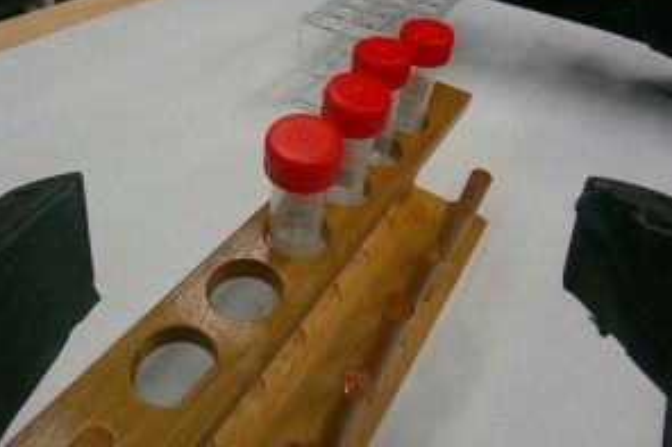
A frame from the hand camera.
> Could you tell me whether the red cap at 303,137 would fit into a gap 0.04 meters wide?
Yes.
